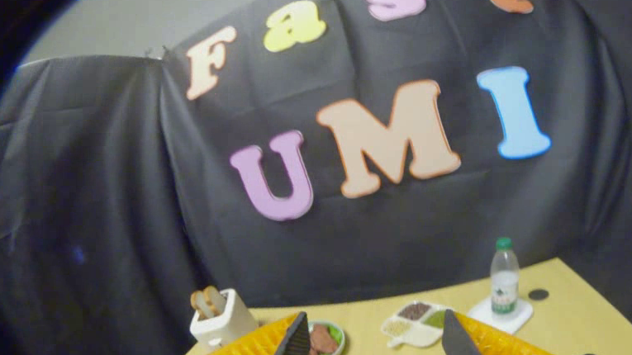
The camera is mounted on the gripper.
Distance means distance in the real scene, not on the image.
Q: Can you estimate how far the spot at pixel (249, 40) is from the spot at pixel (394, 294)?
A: approx. 1.047 m
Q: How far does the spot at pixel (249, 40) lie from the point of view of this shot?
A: approx. 0.775 m
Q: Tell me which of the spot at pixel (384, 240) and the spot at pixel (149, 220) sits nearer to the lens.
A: the spot at pixel (384, 240)
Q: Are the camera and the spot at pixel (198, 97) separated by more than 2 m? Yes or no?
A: no
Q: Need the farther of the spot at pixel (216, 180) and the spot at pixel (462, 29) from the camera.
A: the spot at pixel (216, 180)
